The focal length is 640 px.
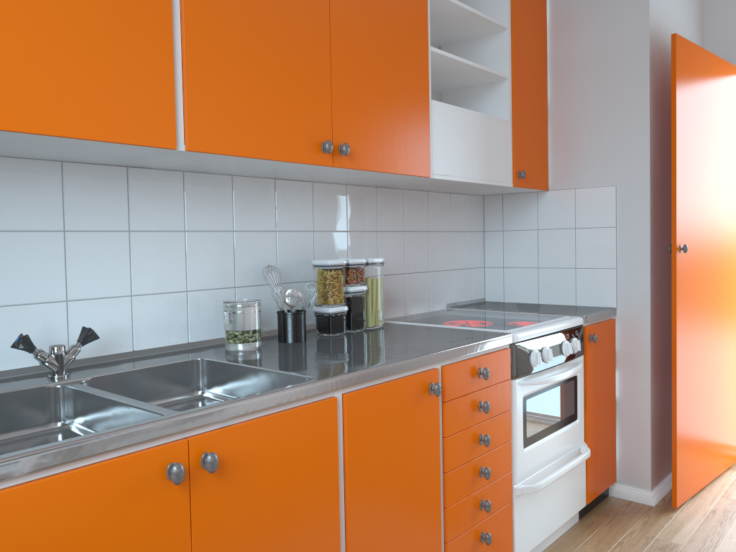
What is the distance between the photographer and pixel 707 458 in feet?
9.79

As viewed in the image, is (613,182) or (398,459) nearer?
(398,459)

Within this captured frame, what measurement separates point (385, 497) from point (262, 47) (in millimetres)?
1239

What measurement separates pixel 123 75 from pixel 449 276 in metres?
1.98

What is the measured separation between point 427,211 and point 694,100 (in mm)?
1265

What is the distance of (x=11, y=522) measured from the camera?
3.17 feet

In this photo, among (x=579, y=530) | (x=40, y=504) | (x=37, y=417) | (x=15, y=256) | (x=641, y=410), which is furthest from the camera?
(x=641, y=410)

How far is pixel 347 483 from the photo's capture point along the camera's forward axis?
5.04ft

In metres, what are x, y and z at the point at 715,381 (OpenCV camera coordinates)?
(1.75, 0.54, 3.05)

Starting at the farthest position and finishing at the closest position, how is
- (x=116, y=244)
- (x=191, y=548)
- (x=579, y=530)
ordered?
(x=579, y=530) → (x=116, y=244) → (x=191, y=548)

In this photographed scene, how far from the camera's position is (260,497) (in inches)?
52.5

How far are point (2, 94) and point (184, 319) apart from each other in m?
0.90

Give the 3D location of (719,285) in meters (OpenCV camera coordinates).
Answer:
(1.79, 0.08, 3.07)

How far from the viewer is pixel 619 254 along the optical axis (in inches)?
113

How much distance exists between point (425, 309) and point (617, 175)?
1.05m

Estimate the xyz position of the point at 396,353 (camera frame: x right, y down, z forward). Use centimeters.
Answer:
(13, 24, 181)

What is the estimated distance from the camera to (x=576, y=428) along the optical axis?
101 inches

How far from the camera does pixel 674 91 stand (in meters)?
2.67

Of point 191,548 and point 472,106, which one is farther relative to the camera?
point 472,106

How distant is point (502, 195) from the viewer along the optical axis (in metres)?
3.23

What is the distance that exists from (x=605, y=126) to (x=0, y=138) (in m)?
2.47

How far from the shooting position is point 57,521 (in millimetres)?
1019

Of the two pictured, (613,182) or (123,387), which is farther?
(613,182)
